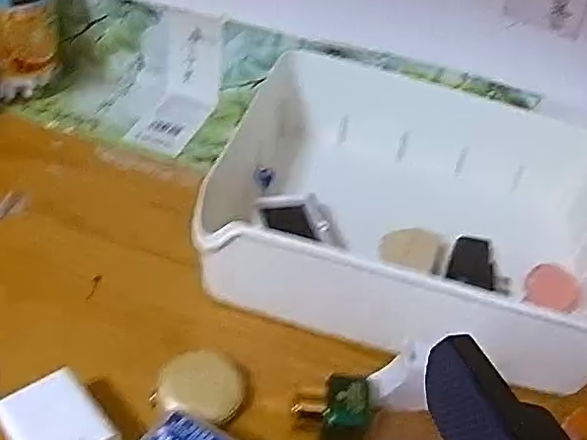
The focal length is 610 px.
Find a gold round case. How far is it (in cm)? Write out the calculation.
Pixel: (201, 387)
Edge pixels: (157, 376), (249, 397)
Size in the image = √((249 − 157)² + (397 − 376)²) = 94 px
Physical size ≈ 5.7 cm
Distance from the camera = focal length × physical size ÷ size in the image = 610 × 5.7 ÷ 94 = 37.0 cm
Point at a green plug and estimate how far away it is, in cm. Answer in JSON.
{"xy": [340, 409], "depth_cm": 31.8}
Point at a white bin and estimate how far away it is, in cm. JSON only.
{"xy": [420, 308], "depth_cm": 34.8}
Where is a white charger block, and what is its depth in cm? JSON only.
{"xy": [58, 425], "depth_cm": 30.9}
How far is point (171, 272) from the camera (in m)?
0.45
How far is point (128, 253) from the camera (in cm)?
45.6
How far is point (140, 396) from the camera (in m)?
0.36
